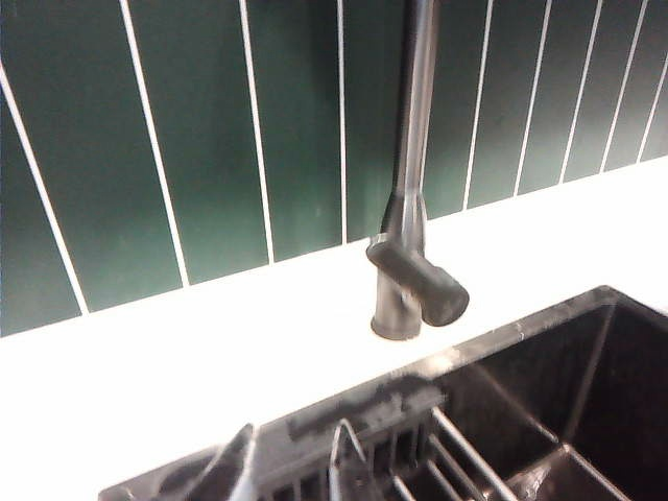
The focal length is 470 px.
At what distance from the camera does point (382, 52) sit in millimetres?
401

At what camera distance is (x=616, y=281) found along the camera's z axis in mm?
516

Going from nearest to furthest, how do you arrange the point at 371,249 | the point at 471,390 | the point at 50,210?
the point at 371,249 → the point at 50,210 → the point at 471,390

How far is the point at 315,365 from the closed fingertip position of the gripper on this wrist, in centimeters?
31.8

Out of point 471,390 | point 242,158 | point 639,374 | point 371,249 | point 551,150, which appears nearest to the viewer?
point 371,249

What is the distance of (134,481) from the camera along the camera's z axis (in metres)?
0.307

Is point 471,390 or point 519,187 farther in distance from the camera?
point 519,187

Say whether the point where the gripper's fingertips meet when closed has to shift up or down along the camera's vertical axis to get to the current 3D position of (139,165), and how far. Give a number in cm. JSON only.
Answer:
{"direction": "up", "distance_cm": 10.1}

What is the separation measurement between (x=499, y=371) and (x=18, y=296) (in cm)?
39.5

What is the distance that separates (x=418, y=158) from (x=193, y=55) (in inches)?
6.90

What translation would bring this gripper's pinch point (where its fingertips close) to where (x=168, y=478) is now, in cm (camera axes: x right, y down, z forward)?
(-10.3, 10.8, 21.2)

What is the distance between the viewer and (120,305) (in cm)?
38.6

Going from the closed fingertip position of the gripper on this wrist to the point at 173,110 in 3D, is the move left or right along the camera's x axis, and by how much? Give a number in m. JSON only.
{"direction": "left", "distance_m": 0.112}

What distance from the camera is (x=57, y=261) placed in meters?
0.348

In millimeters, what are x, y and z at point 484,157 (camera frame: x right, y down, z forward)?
(153, -102, 512)

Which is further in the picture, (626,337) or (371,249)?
(626,337)

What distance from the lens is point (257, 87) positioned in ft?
1.189

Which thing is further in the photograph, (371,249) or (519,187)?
(519,187)

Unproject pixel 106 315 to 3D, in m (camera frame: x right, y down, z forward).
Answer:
(-0.188, 0.051, 0.380)

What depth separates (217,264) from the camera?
1.353 feet

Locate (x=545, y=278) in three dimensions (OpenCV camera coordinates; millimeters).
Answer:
(223, 29, 524)

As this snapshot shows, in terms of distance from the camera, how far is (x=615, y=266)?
21.32 inches

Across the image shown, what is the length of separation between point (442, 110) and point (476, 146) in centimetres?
6.7

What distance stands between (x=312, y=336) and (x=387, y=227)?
12.8cm

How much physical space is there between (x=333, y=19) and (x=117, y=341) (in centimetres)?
30.9

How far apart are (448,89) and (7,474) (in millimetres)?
464

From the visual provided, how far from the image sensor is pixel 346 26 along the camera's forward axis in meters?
0.376
